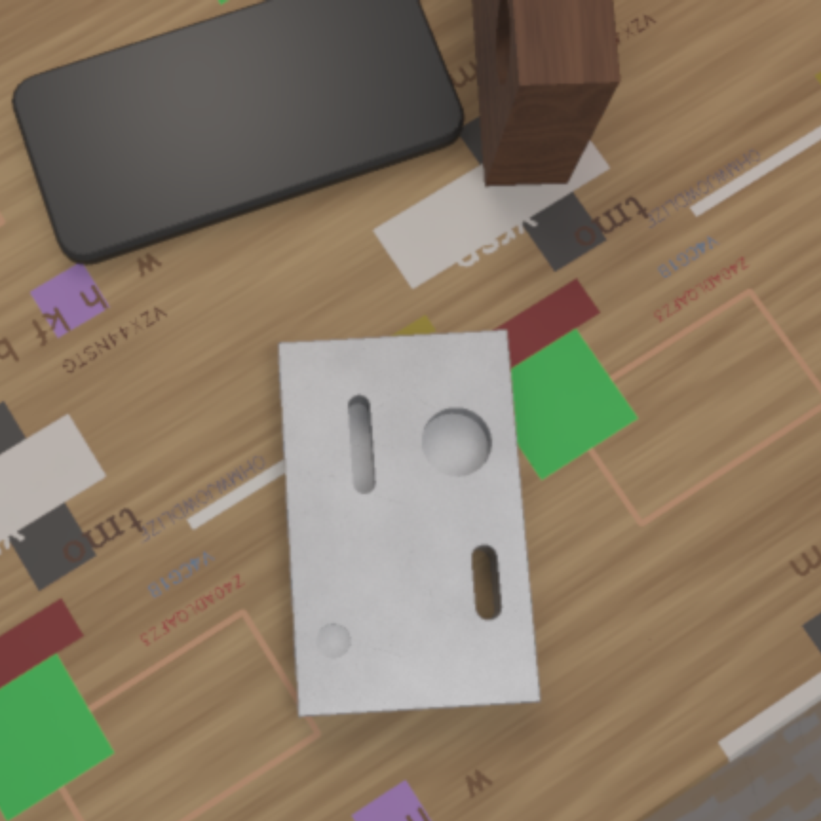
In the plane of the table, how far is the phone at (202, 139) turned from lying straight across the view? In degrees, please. 20
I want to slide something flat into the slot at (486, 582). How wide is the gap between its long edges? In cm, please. 1
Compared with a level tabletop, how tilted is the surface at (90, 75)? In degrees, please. 0
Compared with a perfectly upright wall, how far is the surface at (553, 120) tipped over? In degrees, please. 0
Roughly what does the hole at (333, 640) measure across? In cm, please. 1
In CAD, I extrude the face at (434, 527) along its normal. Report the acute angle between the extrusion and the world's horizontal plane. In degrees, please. 90
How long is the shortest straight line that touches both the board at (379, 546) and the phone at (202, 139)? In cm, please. 5
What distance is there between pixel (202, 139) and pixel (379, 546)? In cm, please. 16
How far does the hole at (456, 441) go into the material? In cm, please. 1
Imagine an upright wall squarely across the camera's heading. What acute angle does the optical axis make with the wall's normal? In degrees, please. 77
